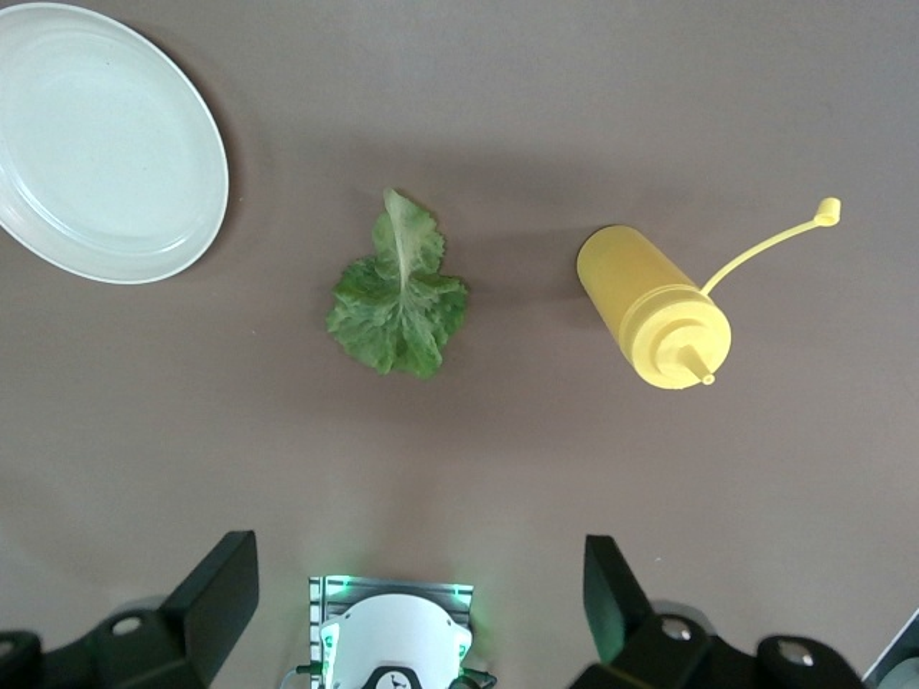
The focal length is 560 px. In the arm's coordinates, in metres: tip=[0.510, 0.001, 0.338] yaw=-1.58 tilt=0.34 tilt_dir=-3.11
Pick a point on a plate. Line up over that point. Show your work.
Plate: at (117, 178)
Where the gripper would land: (439, 242)
Offset right in the picture ≈ -0.257 m
Offset up in the picture ≈ 0.056 m
Picture right, in the arm's axes = (cos(yaw), sin(yaw)) = (cos(-1.58), sin(-1.58)) = (-0.009, -1.000)
Picture up, in the arm's axes = (-sin(yaw), cos(yaw)) = (1.000, -0.009)
Move = offset right × picture right + offset up × picture up = -0.257 × (-0.009, -1.000) + 0.056 × (1.000, -0.009) = (0.058, 0.256) m
Target = tip + move = (0.510, 0.001) + (0.058, 0.256) = (0.568, 0.257) m
Distance to move = √(0.058² + 0.256²) = 0.262 m
Lined up already (within 0.02 m)? 0.262 ≥ 0.02, so no
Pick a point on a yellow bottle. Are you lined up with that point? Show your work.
Yellow bottle: at (665, 322)
Where the gripper would land: (439, 242)
Offset right in the picture ≈ 0.136 m
Offset up in the picture ≈ -0.007 m
Picture right, in the arm's axes = (cos(yaw), sin(yaw)) = (cos(-1.58), sin(-1.58)) = (-0.009, -1.000)
Picture up, in the arm's axes = (-sin(yaw), cos(yaw)) = (1.000, -0.009)
Move = offset right × picture right + offset up × picture up = 0.136 × (-0.009, -1.000) + (-0.007) × (1.000, -0.009) = (-0.008, -0.136) m
Target = tip + move = (0.510, 0.001) + (-0.008, -0.136) = (0.502, -0.135) m
Distance to move = √((-0.008)² + (-0.136)²) = 0.136 m
Lined up (within 0.02 m)? 0.136 ≥ 0.02, so no
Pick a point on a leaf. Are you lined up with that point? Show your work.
Leaf: at (394, 316)
Where the gripper would land: (439, 242)
Offset right in the picture ≈ -0.040 m
Offset up in the picture ≈ -0.063 m
Picture right, in the arm's axes = (cos(yaw), sin(yaw)) = (cos(-1.58), sin(-1.58)) = (-0.009, -1.000)
Picture up, in the arm's axes = (-sin(yaw), cos(yaw)) = (1.000, -0.009)
Move = offset right × picture right + offset up × picture up = -0.040 × (-0.009, -1.000) + (-0.063) × (1.000, -0.009) = (-0.063, 0.041) m
Target = tip + move = (0.510, 0.001) + (-0.063, 0.041) = (0.447, 0.042) m
Distance to move = √((-0.063)² + 0.041²) = 0.075 m
Lined up (within 0.02 m)? 0.075 ≥ 0.02, so no
